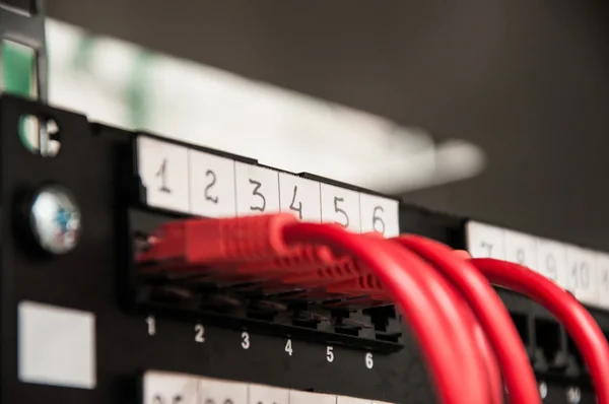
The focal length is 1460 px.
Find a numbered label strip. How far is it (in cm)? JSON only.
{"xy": [253, 190], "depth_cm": 28.9}
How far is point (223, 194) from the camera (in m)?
0.283
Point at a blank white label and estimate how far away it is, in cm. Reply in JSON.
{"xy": [56, 345], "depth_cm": 25.0}
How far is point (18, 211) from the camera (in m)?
0.249
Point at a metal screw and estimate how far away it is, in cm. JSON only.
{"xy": [55, 219], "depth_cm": 25.2}
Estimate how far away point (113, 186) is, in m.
0.266
